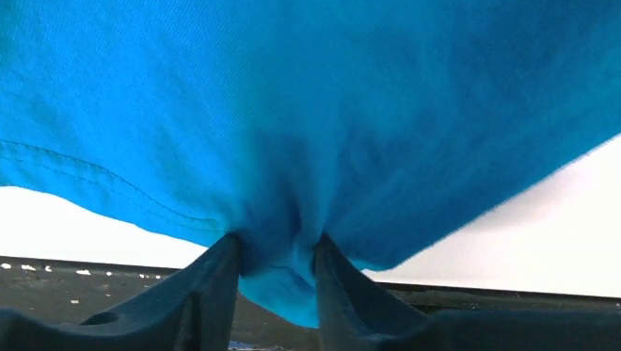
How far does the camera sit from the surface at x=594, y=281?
16.7 centimetres
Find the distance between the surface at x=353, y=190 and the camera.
12.1 centimetres
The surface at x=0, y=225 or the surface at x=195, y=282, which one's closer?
the surface at x=195, y=282
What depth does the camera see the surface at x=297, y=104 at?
10.2 centimetres
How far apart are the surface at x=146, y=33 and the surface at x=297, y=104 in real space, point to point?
3.8 centimetres
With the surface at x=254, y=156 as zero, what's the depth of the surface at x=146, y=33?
-2.2 centimetres
